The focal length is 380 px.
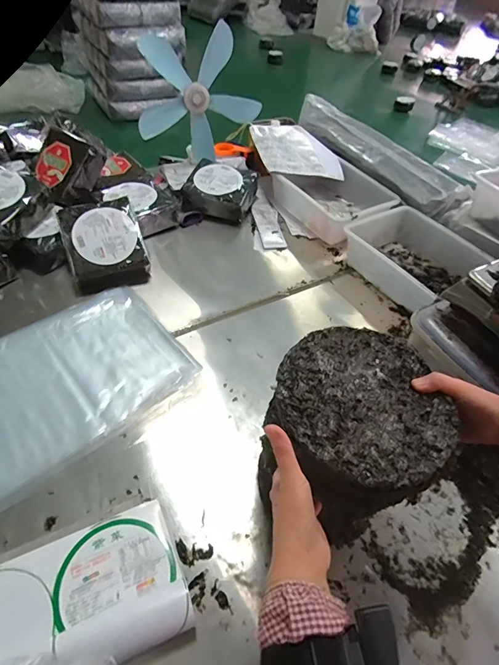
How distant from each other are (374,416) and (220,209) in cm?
91.5

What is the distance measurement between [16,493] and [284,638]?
55.1cm

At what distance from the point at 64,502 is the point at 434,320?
0.756 m

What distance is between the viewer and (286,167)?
123.4 cm

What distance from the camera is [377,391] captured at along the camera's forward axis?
0.449 m

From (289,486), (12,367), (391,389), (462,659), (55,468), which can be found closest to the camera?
(289,486)

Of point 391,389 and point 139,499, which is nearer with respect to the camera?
point 391,389

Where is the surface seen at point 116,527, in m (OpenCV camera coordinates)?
(-0.208, 0.305, 0.596)

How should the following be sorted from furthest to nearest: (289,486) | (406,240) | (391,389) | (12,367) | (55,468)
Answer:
(406,240) > (12,367) > (55,468) > (391,389) > (289,486)

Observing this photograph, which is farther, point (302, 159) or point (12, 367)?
point (302, 159)

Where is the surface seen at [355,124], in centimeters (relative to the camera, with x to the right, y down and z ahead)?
(36.5, -71.9, 132.2)

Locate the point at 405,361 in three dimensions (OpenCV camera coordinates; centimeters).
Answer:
(19.6, 3.6, 48.0)

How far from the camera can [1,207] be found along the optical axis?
92.3 centimetres

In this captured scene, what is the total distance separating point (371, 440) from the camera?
1.330 feet

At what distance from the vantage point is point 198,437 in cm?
73.4

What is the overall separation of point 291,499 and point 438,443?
0.172 metres

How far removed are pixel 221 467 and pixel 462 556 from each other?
0.428 meters

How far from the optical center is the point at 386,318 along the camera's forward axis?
0.971 m

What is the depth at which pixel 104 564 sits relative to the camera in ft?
1.849

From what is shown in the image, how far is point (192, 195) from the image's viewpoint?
116.4 cm

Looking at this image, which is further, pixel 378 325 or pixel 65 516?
pixel 378 325

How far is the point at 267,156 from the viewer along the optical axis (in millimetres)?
1250

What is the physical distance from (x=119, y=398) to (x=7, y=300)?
438mm
